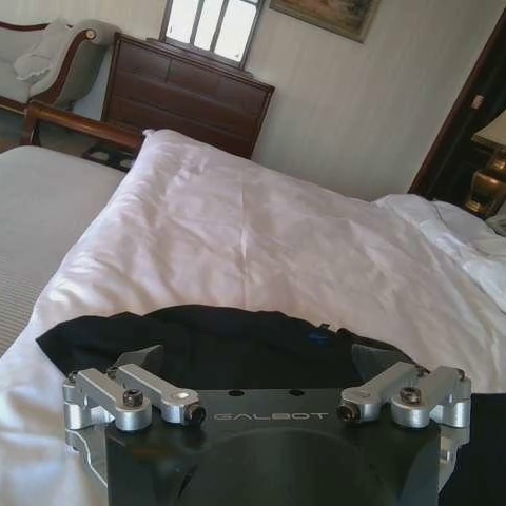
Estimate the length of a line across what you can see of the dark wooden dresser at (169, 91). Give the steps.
Real size ≈ 113.1 cm
Edges: (110, 76), (263, 115)
Apparent size = √((263 - 110)² + (115 - 76)²) = 158 px
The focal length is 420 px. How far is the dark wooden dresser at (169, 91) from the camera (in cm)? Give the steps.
Depth = focal length × real size / apparent size = 420 × 113.1 / 158 = 300.6 cm
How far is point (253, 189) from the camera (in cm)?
135.2
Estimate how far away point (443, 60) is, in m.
3.41
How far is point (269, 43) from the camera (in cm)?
330.8
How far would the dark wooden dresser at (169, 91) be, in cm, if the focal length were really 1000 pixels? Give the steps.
Depth = focal length × real size / apparent size = 1000 × 113.1 / 158 = 715.8 cm
